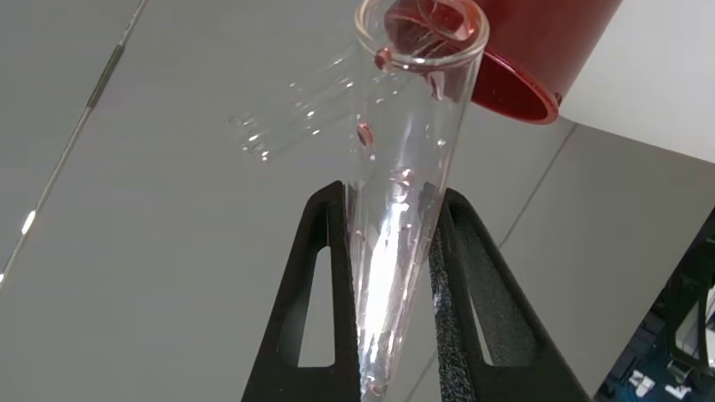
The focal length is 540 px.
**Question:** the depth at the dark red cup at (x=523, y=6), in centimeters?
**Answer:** about 17.9 centimeters

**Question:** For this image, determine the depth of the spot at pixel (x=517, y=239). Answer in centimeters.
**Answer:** about 59.9 centimeters

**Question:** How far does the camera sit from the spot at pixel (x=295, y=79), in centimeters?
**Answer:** about 40.5 centimeters

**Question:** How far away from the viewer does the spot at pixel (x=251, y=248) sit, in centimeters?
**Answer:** about 43.5 centimeters

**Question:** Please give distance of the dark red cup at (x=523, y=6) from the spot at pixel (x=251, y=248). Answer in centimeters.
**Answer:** about 30.9 centimeters

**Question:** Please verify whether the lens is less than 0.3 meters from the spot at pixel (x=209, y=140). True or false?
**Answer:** false

